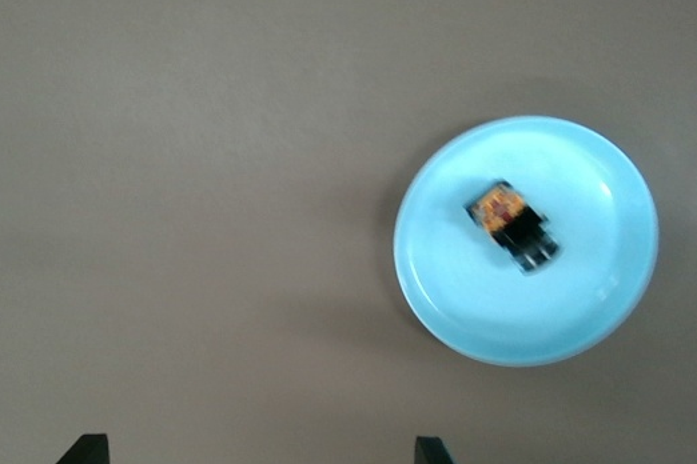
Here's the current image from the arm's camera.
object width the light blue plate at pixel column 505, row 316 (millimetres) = 188
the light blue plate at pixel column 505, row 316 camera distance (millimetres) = 410
